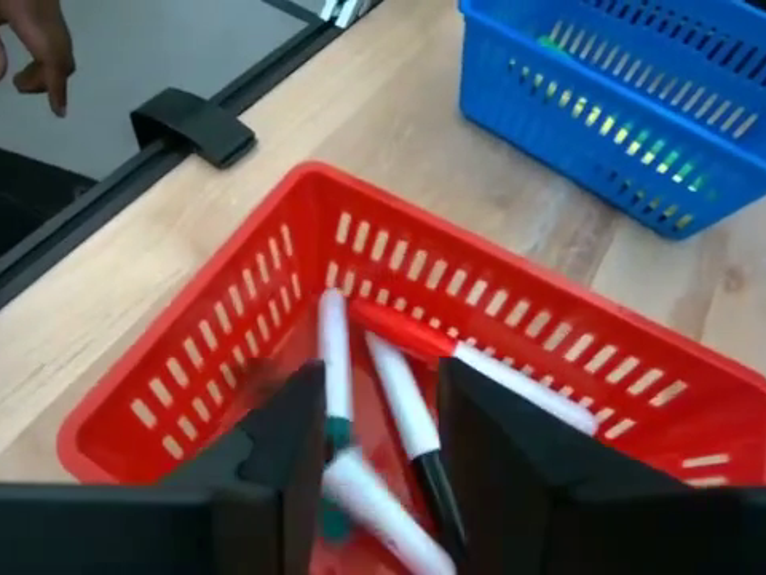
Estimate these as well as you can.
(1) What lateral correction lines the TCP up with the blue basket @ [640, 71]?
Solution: It comes to 6.4 in to the right.
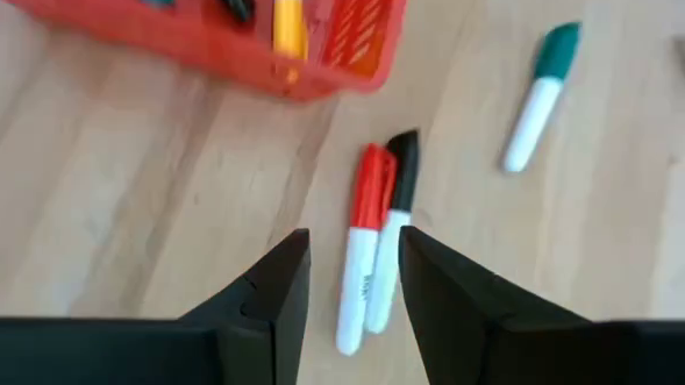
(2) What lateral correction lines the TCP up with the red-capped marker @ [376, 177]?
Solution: It comes to 0.6 in to the right.
